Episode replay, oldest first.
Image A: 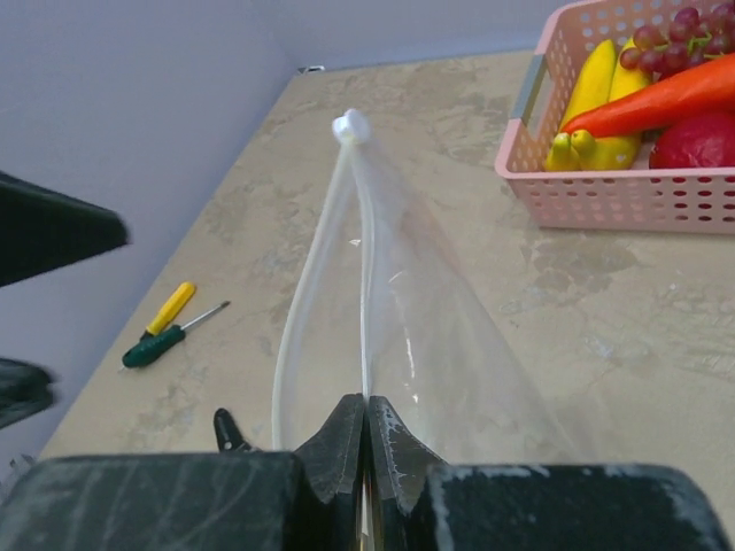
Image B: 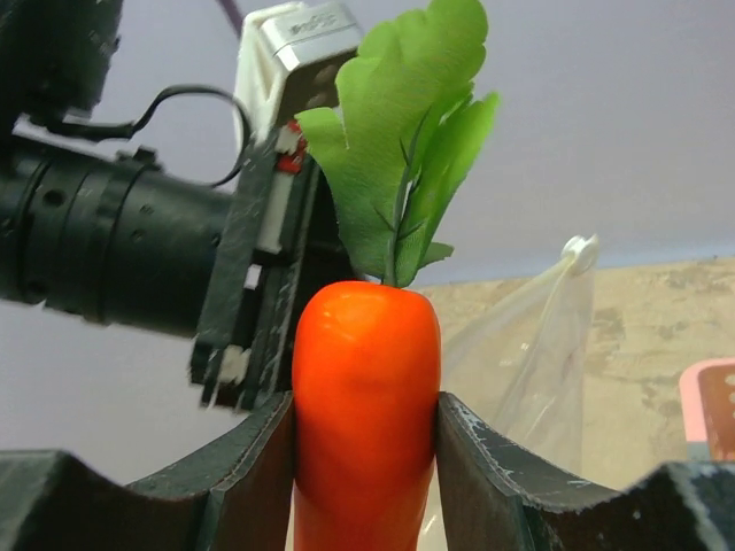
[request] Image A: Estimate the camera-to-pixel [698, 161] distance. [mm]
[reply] 336
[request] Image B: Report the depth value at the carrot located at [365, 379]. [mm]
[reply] 121
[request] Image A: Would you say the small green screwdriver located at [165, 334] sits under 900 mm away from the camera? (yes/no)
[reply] yes
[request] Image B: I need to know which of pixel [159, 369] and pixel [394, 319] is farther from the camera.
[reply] pixel [159, 369]
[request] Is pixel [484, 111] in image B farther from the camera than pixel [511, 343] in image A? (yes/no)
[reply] no
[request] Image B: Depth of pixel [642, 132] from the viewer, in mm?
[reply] 510
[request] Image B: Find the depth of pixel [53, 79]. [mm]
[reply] 156
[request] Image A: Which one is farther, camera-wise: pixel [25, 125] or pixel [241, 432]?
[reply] pixel [25, 125]
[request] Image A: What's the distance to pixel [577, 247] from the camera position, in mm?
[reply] 428
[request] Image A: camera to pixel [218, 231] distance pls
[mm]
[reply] 732
